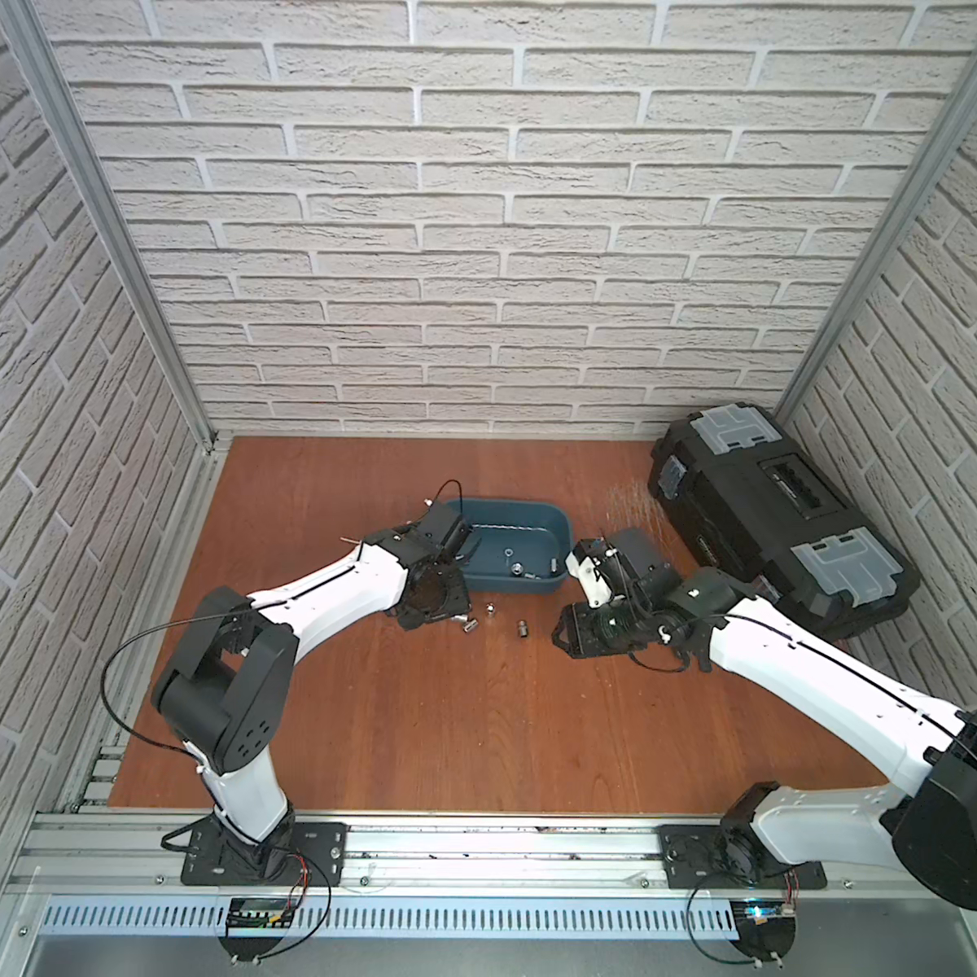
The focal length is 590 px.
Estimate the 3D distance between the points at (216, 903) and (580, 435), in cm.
99.3
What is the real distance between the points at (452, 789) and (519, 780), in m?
0.095
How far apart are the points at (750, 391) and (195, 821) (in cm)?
118.1
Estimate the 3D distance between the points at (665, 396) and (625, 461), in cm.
15.1
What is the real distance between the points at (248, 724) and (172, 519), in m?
0.798
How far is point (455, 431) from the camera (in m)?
1.260
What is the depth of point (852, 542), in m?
0.857
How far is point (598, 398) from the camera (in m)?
1.194
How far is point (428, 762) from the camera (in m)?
0.833
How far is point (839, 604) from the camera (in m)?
0.800
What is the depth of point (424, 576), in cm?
67.3
